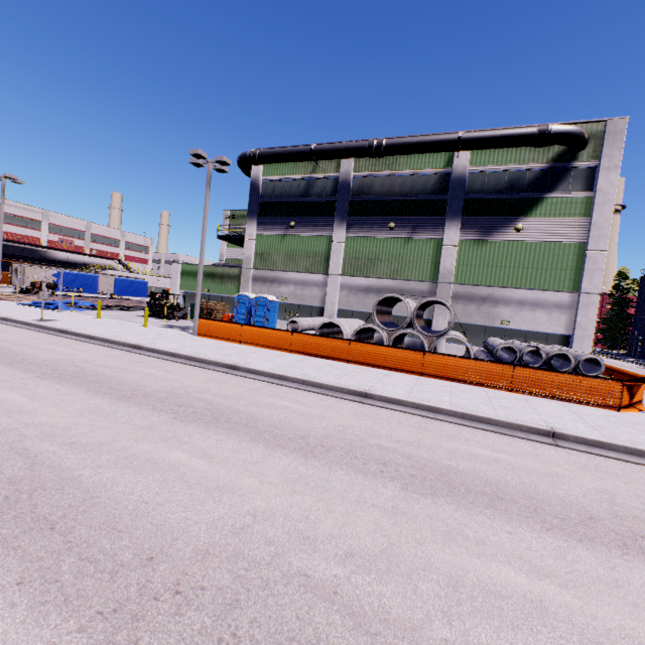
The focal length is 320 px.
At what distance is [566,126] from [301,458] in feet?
75.3

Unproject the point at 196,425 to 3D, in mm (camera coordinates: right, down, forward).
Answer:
(-2681, 2190, 6836)

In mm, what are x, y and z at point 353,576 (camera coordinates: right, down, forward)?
(328, 2712, 3438)

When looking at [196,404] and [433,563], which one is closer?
[433,563]

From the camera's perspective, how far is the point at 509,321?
20391 mm

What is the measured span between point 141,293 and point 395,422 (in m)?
37.1

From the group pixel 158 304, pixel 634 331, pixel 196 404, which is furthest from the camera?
pixel 634 331

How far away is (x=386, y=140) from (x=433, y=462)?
2155cm

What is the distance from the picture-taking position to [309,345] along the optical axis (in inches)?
615

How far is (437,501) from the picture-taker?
503 centimetres

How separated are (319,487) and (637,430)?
9.93 metres

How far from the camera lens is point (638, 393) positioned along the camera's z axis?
12680mm

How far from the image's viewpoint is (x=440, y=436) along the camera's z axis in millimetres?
7766

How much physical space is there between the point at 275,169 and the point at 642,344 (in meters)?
55.5

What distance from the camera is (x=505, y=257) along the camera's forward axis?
20656mm

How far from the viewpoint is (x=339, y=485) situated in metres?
5.17

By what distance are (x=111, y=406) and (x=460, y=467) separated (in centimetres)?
763

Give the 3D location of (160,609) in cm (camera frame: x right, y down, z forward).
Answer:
(-144, 255, 287)

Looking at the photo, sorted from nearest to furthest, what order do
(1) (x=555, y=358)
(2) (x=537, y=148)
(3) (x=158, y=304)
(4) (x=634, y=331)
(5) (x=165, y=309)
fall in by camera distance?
(1) (x=555, y=358) < (2) (x=537, y=148) < (5) (x=165, y=309) < (3) (x=158, y=304) < (4) (x=634, y=331)

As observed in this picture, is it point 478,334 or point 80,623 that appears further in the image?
point 478,334

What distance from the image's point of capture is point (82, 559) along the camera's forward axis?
3279mm

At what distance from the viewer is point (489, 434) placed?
27.1 ft

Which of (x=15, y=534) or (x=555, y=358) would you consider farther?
(x=555, y=358)
